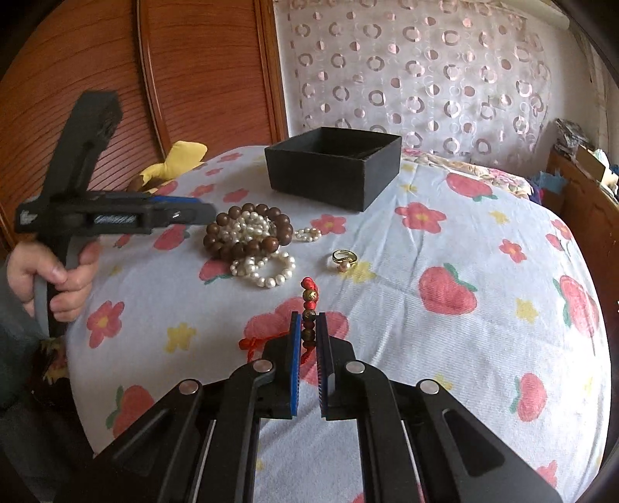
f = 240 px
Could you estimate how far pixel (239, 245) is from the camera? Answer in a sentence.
The distance between the lens and pixel (239, 245) is 7.7 in.
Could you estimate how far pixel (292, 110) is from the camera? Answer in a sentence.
The distance between the lens and pixel (292, 110) is 79.3 in.
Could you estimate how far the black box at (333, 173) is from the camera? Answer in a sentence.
The distance between the lens and the black box at (333, 173) is 8.8 in.
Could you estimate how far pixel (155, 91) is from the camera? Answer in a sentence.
The distance between the lens and pixel (155, 91) is 22.2 in.
